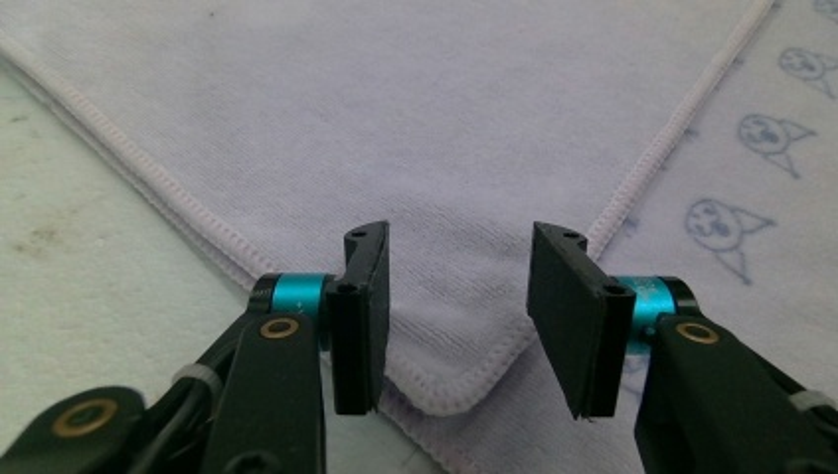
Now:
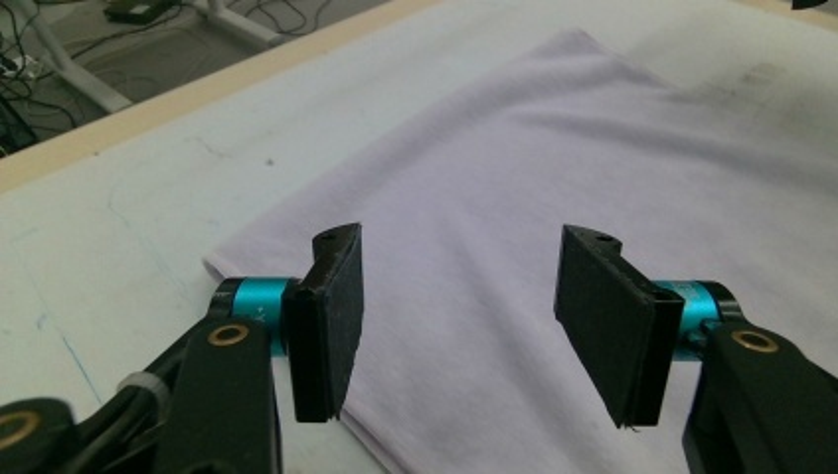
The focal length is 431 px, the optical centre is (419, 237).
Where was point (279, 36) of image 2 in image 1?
out of view
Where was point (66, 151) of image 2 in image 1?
out of view
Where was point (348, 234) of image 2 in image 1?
on the gripper
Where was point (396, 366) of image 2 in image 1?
[212, 120]
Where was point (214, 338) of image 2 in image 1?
on the gripper
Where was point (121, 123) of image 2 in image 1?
out of view
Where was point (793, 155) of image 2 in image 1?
out of view
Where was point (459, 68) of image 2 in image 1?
out of view
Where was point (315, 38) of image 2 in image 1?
out of view
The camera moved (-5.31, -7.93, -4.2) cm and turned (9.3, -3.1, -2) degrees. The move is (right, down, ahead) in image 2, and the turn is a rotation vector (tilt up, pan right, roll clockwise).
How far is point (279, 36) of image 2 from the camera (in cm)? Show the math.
Same point in image 1: out of view, so can't triangulate
Depth by eye: about 167.4 cm
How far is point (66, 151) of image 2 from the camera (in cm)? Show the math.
Same point in image 1: out of view, so can't triangulate
Depth by eye: about 32.0 cm
